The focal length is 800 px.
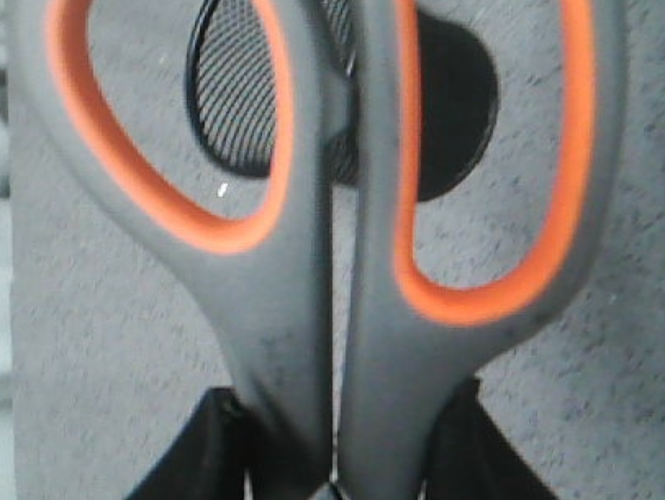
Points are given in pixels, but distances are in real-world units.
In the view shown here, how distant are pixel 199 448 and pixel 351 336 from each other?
0.94 inches

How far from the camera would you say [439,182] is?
33.9 cm

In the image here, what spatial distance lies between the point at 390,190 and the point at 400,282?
12 millimetres

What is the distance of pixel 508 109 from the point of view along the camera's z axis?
0.33 meters

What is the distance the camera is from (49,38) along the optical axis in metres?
0.09

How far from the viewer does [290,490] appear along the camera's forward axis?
0.11 metres

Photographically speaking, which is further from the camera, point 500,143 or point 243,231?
point 500,143

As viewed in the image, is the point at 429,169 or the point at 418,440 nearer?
the point at 418,440

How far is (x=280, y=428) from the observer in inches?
4.21

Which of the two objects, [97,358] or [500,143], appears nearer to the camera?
[500,143]

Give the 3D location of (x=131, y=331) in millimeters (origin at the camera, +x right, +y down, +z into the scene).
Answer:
(-119, 48, 484)

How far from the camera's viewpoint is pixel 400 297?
101 mm

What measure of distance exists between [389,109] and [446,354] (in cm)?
3.2

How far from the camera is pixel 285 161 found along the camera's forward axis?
0.317ft

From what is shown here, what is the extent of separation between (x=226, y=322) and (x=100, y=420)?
0.42m

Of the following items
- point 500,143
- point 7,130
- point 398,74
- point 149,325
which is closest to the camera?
point 398,74

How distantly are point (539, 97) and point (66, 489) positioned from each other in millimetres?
372

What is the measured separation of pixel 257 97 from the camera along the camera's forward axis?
0.983 ft

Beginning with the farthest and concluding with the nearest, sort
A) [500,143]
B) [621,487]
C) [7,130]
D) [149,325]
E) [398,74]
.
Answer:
[7,130], [149,325], [500,143], [621,487], [398,74]

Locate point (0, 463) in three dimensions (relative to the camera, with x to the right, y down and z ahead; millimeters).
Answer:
(-218, 140, 544)

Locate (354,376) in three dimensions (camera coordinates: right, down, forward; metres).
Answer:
(0.003, 0.016, 0.105)

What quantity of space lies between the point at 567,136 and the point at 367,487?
5.3 cm

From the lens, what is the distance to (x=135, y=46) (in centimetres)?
51.7
